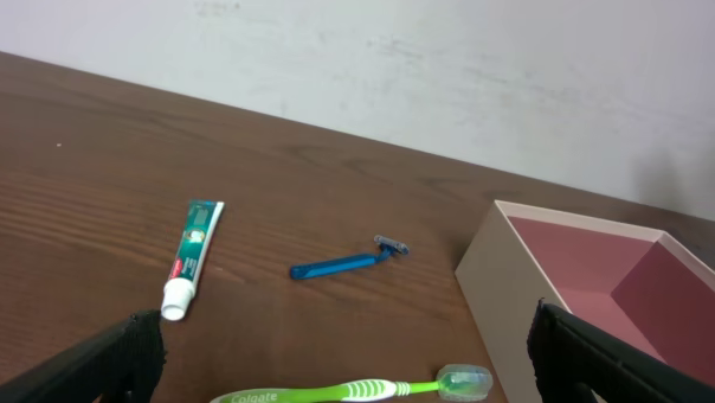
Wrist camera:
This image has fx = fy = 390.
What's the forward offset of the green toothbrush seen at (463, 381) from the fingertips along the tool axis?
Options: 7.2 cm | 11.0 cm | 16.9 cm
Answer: 11.0 cm
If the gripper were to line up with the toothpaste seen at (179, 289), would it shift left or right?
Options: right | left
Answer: left
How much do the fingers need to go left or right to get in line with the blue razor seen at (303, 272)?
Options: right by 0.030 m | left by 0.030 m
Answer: left by 0.030 m
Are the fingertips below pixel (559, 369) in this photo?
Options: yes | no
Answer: no
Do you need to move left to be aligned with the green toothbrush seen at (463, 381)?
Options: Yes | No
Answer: No
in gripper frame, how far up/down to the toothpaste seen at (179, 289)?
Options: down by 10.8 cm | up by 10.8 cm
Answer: down by 10.8 cm
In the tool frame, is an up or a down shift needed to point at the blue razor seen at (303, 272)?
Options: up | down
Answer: down
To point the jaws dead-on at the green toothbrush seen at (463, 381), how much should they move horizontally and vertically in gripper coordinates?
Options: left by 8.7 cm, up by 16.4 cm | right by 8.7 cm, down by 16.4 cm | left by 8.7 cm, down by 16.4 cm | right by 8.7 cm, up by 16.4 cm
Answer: right by 8.7 cm, down by 16.4 cm
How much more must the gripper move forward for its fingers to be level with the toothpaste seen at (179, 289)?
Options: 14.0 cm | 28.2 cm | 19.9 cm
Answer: 14.0 cm
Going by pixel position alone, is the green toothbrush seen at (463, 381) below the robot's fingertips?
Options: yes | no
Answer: yes
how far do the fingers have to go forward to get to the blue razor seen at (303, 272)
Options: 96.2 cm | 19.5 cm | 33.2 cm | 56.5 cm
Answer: 19.5 cm
